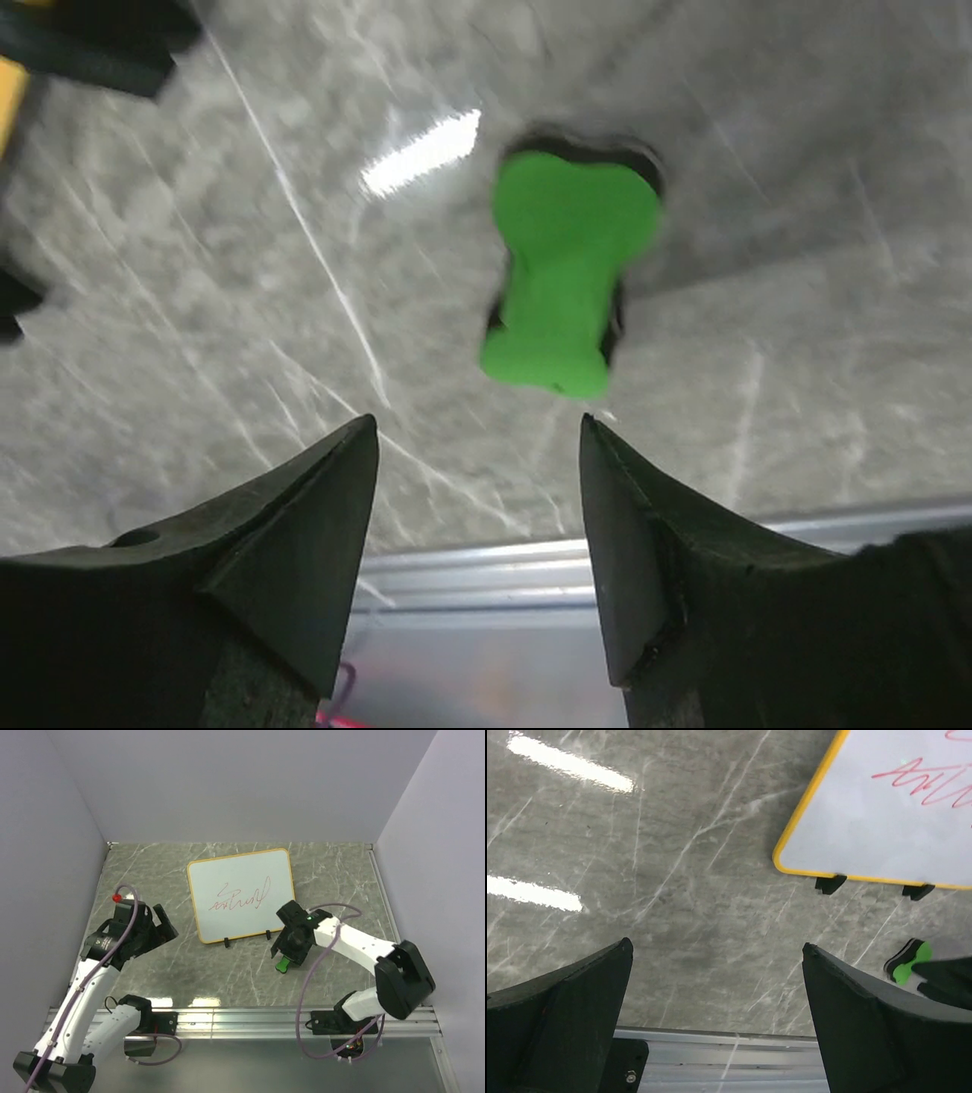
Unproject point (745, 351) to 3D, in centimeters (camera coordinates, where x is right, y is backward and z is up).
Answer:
(7.1, -17.2, 0.3)

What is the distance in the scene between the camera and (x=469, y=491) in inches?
10.43

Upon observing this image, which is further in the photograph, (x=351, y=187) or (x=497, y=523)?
(x=497, y=523)

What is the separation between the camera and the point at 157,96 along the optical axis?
12.8 centimetres

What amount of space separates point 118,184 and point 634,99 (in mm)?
151

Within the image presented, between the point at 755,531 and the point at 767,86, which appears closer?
the point at 755,531

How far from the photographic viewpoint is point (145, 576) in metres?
0.053

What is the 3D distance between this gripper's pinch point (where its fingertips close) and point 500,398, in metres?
0.063

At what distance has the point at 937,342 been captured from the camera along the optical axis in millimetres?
156

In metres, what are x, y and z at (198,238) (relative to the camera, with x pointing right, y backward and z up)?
(-0.094, -0.186, 0.039)

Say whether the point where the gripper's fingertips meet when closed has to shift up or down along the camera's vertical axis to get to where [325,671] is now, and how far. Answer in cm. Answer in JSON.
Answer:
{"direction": "down", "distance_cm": 3.9}

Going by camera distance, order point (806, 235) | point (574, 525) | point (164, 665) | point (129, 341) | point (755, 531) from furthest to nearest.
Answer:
point (574, 525) → point (129, 341) → point (806, 235) → point (755, 531) → point (164, 665)

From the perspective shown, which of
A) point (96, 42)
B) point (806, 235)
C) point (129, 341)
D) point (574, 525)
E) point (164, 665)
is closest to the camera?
point (164, 665)

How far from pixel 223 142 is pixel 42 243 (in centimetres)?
9.8

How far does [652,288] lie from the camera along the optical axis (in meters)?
0.163

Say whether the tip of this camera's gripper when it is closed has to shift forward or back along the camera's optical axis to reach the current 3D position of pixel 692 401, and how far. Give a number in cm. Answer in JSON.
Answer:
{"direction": "forward", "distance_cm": 4.3}

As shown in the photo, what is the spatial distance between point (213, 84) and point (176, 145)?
0.082ft

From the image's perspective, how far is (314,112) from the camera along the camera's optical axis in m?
0.146

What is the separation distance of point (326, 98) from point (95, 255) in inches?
4.63

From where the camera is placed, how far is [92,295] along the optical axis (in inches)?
8.61

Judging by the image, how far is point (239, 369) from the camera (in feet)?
0.766

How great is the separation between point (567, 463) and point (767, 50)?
0.514 feet

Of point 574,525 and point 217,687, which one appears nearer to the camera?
point 217,687

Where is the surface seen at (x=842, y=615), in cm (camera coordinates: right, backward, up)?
(2.5, -4.3, -1.9)

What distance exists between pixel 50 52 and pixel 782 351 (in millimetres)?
184

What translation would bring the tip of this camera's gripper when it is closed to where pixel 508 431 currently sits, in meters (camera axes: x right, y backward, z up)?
(0.009, -0.077, -0.008)

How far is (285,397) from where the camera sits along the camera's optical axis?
0.241 meters
